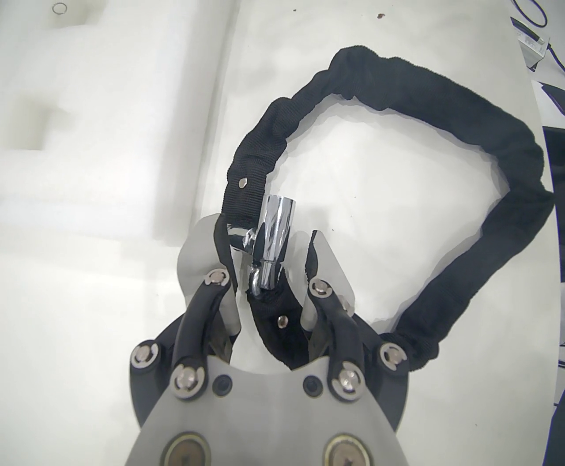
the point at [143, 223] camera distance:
4.2 inches
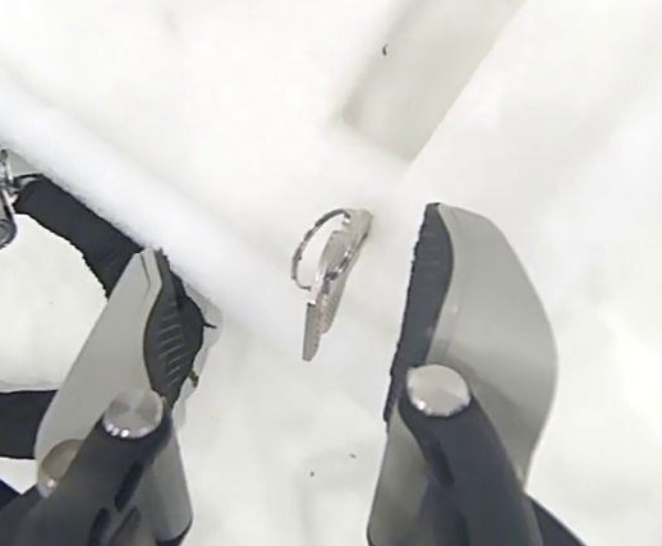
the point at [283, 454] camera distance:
9.5 inches
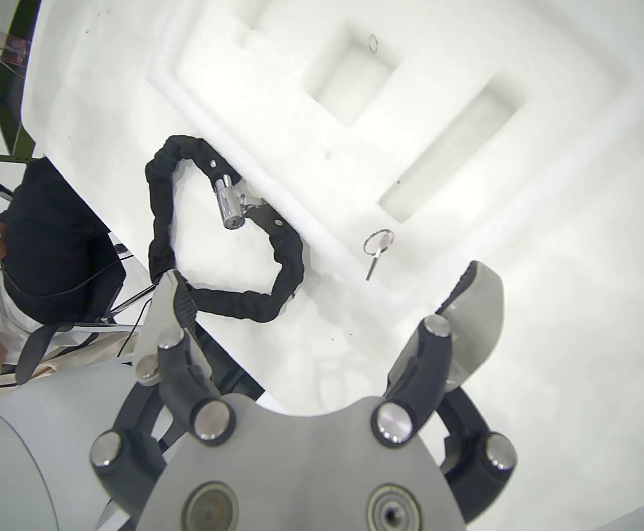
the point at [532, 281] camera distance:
6.5 inches
